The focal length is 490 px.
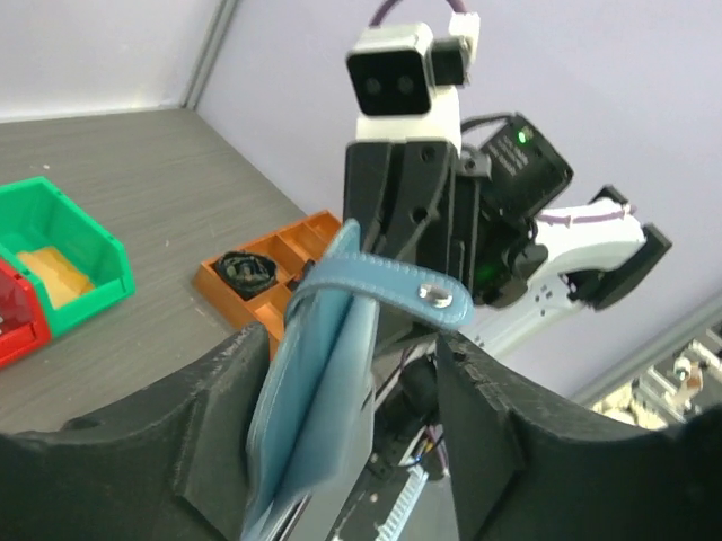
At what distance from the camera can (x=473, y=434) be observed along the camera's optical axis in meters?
0.100

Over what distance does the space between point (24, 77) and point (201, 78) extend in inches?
14.54

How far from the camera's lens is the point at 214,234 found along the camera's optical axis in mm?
829

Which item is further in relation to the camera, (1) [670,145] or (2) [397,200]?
(1) [670,145]

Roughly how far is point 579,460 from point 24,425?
0.578m

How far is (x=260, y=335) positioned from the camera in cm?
13.5

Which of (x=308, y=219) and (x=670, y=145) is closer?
(x=670, y=145)

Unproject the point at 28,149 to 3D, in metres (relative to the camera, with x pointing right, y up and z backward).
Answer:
(-0.510, 0.186, -0.739)

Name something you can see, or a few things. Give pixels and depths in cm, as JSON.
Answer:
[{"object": "gold card", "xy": [55, 271], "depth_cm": 60.8}, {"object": "green bin", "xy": [95, 287], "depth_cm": 62.2}]

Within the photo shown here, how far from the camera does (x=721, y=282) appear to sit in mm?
750

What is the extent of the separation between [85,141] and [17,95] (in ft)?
0.367

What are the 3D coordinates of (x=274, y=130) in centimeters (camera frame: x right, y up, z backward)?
(-18.2, 29.5, -102.6)

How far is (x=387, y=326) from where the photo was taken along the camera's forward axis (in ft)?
0.722

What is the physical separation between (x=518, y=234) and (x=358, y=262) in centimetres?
23.6

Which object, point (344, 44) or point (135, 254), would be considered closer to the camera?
point (135, 254)

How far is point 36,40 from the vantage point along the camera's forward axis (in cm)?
72.6

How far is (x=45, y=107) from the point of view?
2.668 ft

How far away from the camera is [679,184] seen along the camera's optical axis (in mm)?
734
